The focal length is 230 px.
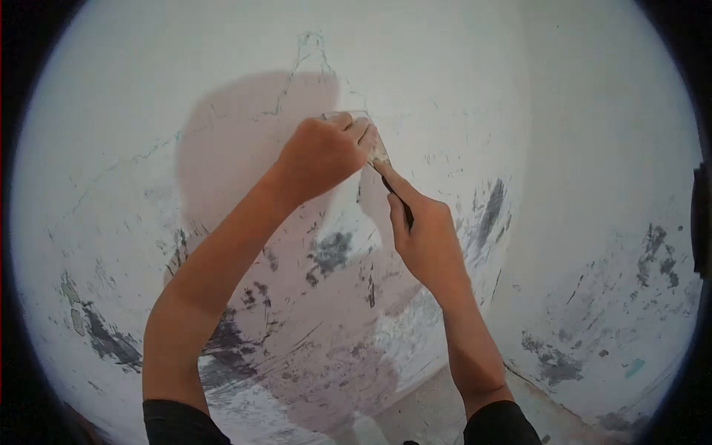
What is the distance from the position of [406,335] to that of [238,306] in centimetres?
54.3

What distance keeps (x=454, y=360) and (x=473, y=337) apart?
0.235 ft

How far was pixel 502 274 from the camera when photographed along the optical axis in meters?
1.006

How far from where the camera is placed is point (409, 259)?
24.0 cm

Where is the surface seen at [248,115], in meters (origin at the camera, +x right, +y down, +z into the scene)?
(-0.144, -0.134, 0.243)

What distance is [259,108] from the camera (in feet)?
0.807

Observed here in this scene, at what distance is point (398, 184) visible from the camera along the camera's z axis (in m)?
0.249

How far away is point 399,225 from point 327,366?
19.50 inches

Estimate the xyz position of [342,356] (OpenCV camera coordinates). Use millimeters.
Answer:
(-52, 368, 537)

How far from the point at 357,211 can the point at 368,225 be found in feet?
0.133

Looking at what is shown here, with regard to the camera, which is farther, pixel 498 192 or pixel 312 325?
pixel 498 192

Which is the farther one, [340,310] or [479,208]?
[479,208]

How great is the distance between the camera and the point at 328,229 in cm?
37.0

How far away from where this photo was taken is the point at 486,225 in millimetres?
688

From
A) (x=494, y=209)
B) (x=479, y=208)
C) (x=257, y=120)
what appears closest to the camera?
(x=257, y=120)

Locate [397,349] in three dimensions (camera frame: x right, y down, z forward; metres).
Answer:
(0.122, 0.438, 0.680)

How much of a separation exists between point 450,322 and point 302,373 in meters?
0.449

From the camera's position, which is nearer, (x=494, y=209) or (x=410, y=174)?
(x=410, y=174)

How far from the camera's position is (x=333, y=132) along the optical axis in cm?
21.3

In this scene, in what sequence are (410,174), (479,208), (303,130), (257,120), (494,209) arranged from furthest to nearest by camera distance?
(494,209)
(479,208)
(410,174)
(257,120)
(303,130)

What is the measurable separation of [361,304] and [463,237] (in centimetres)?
35.3

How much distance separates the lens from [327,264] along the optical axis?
0.394m

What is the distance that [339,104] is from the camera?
0.965ft
